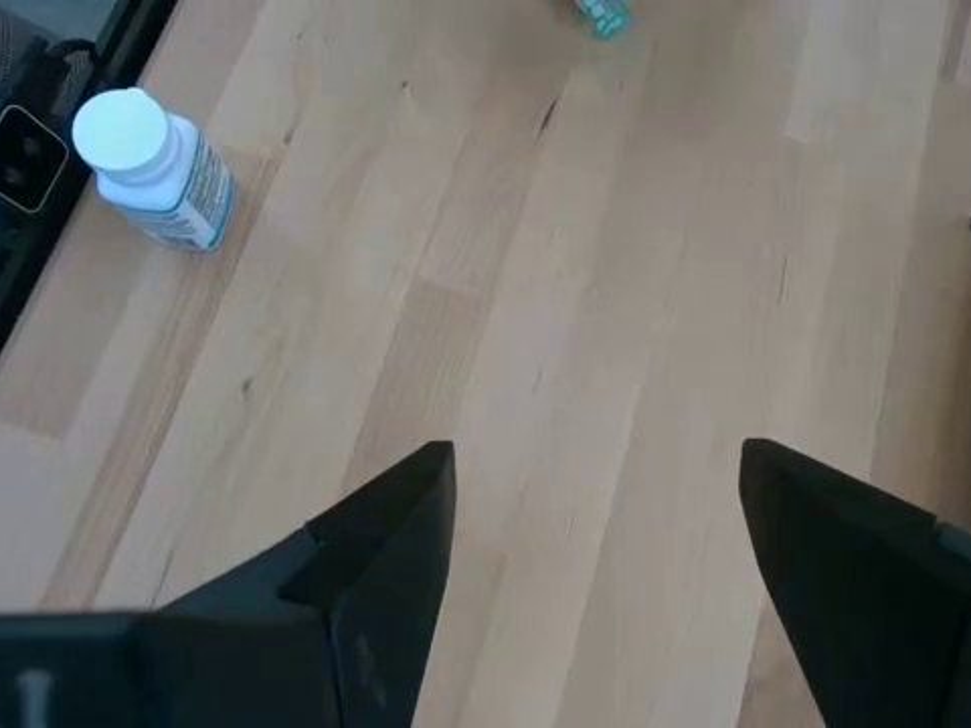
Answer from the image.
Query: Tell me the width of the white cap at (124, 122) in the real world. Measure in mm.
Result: approximately 41 mm
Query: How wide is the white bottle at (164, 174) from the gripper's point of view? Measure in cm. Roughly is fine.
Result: approximately 5 cm
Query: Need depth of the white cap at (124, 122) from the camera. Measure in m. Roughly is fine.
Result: approximately 0.29 m
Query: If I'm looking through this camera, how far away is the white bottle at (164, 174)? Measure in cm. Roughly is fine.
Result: approximately 30 cm
